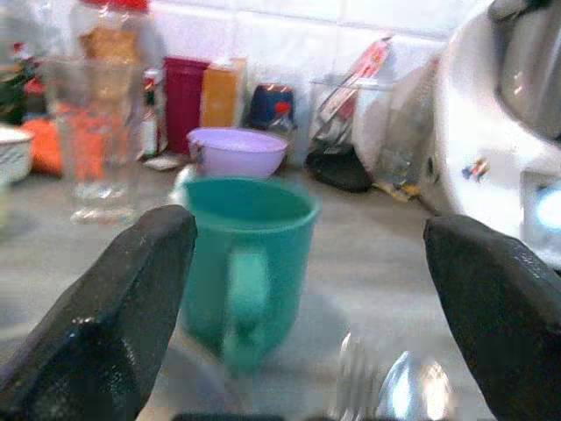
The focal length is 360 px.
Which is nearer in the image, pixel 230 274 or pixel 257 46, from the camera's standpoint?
pixel 230 274

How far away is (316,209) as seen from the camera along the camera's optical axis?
7.73 inches

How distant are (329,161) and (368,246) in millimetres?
218

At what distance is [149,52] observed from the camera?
0.614 metres

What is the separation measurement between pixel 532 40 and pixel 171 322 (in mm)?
493

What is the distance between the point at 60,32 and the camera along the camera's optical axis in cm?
64.5

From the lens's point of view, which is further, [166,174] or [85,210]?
[166,174]

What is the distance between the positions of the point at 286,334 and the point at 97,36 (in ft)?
1.800

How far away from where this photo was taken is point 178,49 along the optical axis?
2.087ft

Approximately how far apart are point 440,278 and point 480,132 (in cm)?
36.4

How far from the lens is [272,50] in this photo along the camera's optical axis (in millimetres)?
621

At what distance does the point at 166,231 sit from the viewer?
0.077 meters

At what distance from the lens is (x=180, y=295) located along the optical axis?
9.0cm

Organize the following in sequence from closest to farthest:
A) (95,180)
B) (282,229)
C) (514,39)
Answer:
(282,229) < (95,180) < (514,39)

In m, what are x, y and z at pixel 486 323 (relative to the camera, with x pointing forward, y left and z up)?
(0.074, -0.043, -0.024)

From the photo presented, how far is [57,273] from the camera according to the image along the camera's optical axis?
260 millimetres

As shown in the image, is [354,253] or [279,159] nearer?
[354,253]

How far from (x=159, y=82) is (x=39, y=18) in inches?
11.30

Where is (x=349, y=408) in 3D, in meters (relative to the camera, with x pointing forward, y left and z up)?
(0.177, -0.034, -0.099)

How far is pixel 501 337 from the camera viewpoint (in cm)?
7.0

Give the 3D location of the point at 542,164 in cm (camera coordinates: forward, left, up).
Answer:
(37.2, -27.2, 4.5)

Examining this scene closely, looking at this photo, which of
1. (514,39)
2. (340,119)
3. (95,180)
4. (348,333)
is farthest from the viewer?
(340,119)

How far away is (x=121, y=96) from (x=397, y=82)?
43.6 cm
